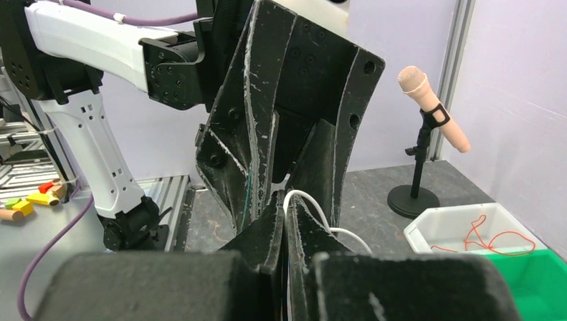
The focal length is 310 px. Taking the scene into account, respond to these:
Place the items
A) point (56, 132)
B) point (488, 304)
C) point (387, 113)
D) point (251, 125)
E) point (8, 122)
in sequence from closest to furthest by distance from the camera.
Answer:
point (488, 304)
point (251, 125)
point (56, 132)
point (387, 113)
point (8, 122)

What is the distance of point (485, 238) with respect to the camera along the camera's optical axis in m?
0.584

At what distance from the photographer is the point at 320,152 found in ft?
0.580

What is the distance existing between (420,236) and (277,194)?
512mm

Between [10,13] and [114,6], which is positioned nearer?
[10,13]

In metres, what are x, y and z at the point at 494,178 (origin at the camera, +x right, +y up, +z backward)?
(0.497, -0.043, -0.715)

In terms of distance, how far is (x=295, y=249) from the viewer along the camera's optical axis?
0.078 m

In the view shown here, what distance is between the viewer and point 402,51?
0.779 metres

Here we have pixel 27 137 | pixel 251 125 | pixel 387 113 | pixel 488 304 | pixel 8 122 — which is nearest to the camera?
pixel 488 304

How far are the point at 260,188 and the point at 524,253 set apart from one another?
52.5 centimetres

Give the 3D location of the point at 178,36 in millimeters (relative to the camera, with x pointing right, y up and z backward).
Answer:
(-104, 123, -306)

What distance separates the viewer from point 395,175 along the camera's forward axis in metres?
0.823

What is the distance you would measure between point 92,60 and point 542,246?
0.682 metres

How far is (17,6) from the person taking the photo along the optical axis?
34.0cm

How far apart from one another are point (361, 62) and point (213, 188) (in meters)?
0.109

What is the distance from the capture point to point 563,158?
0.547m

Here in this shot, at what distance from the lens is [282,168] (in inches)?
8.01

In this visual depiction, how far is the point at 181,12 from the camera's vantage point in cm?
67.5

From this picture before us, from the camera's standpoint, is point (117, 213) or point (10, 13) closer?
point (10, 13)

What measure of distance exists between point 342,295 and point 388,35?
83.2 cm

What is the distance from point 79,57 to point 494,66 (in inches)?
30.68

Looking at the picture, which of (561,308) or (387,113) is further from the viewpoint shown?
(387,113)

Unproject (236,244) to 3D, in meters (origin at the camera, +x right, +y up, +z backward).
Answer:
(-0.012, -0.022, -0.083)
